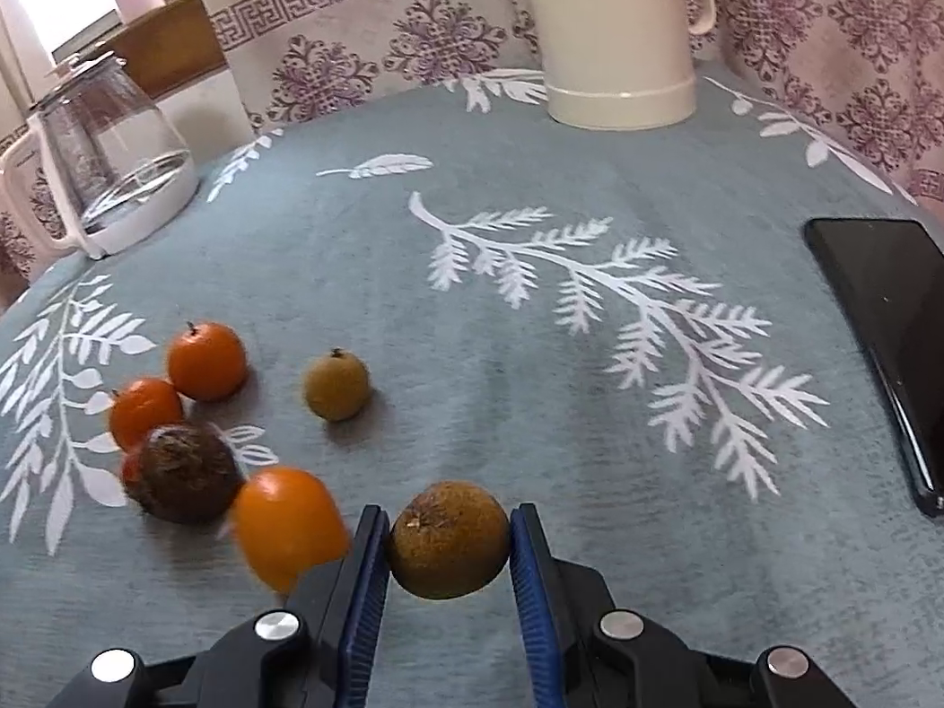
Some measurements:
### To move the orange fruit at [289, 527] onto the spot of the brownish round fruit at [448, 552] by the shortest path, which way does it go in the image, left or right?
Right.

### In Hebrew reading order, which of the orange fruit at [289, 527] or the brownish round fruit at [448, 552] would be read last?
The orange fruit.

